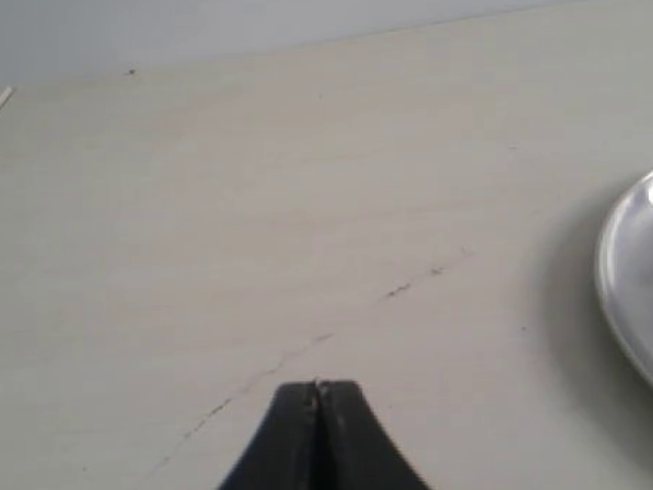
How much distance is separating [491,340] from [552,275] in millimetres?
55

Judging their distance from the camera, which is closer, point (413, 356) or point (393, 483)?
point (393, 483)

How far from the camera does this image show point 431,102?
53.8 centimetres

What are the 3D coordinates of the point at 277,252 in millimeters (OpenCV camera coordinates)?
(-30, 5, 424)

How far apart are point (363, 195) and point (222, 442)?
196 mm

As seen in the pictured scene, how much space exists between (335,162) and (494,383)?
0.220 metres

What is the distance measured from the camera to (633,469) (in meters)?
0.280

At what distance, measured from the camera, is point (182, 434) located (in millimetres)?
328

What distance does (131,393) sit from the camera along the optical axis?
354mm

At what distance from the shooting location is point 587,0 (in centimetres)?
63.2

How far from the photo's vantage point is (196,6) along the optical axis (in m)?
0.642

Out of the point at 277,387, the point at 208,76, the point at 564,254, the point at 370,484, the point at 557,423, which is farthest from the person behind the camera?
the point at 208,76

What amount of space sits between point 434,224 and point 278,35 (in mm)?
321

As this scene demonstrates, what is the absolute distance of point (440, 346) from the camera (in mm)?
345

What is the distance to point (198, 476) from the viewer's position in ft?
1.016

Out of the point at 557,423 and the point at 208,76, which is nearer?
the point at 557,423

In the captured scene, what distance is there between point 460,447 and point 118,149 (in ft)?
1.256

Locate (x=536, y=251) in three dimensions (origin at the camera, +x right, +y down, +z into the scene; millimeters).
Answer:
(114, 4, 386)

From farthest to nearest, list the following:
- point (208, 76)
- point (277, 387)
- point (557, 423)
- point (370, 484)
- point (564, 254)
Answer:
point (208, 76)
point (564, 254)
point (277, 387)
point (557, 423)
point (370, 484)

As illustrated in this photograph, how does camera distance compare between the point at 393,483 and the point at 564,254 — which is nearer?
the point at 393,483

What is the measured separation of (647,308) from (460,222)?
0.118 metres

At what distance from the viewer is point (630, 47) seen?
0.550 meters

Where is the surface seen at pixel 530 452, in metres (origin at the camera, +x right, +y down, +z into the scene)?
(0.083, 0.085, 0.292)
